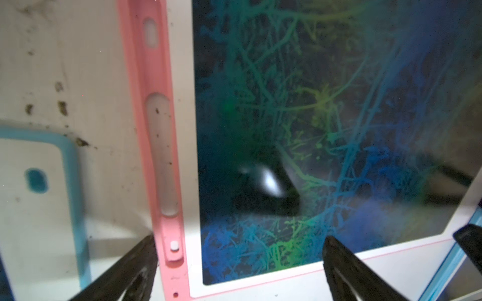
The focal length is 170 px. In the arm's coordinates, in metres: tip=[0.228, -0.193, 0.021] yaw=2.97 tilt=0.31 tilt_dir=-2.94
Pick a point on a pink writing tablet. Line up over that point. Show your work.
Pink writing tablet: at (312, 104)
Going straight down, the gripper lands at: (235, 228)
Offset right in the image: about 0.042 m
Offset up in the image: about 0.070 m
Image right, in the arm's axes = (cos(yaw), sin(yaw)) = (cos(2.97), sin(2.97)) = (-0.985, 0.171)
Image up, in the arm's axes = (-sin(yaw), cos(yaw)) = (-0.171, -0.985)
Move = offset right * image right + offset up * image up = 0.042 * (-0.985, 0.171) + 0.070 * (-0.171, -0.985) = (-0.053, -0.062) m
New position = tip + move = (0.228, -0.193) + (-0.053, -0.062) = (0.175, -0.255) m
Distance to move = sqrt((-0.053)^2 + (-0.062)^2) = 0.082 m
Lined up to begin with (within 0.02 m)? 0.082 >= 0.02, so no
